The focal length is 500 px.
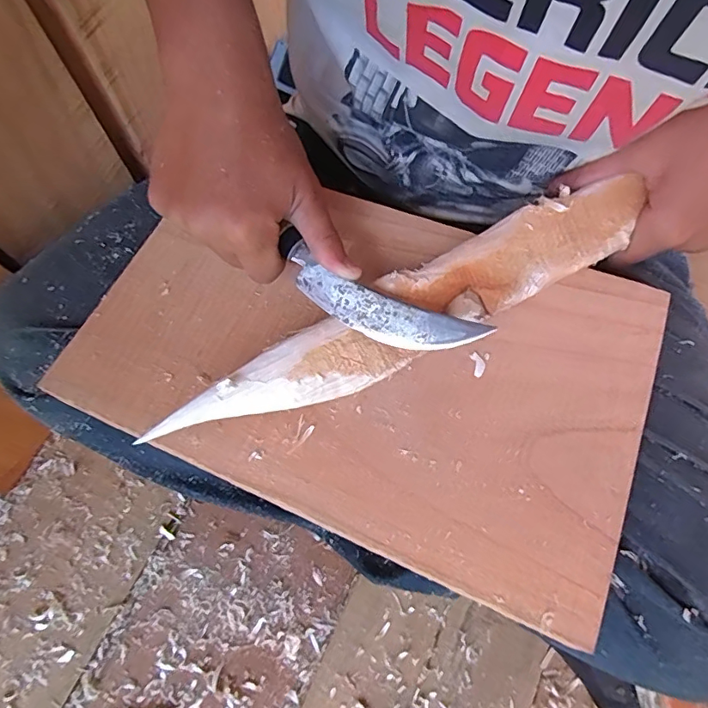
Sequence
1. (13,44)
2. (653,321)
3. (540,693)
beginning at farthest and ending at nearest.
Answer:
(540,693) → (13,44) → (653,321)

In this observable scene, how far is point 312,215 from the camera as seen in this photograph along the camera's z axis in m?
0.270

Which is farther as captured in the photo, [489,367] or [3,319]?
[3,319]

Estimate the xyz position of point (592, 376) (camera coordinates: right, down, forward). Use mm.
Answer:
(136, 13, 286)

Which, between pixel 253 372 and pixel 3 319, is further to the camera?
pixel 3 319

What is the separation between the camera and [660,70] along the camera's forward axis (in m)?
0.232

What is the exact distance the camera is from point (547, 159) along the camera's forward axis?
12.31 inches

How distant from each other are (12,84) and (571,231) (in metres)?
0.381

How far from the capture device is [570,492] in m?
0.259

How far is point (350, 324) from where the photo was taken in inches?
10.76

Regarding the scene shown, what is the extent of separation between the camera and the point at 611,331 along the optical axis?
29.7cm

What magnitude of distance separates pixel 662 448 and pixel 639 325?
0.072 m

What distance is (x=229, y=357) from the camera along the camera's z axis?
303 millimetres

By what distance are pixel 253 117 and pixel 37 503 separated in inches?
16.93

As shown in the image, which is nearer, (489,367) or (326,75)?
(489,367)

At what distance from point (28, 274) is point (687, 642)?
45.3 centimetres

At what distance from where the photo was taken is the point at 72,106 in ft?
1.274

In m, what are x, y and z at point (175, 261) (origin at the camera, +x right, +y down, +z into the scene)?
(-0.119, -0.062, 0.335)

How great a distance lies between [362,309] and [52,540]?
0.399 m

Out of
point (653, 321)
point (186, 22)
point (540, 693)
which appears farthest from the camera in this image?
point (540, 693)

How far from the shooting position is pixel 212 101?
254 mm

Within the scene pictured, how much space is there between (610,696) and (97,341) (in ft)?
1.397

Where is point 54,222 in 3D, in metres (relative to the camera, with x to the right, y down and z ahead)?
(-0.245, -0.108, 0.409)
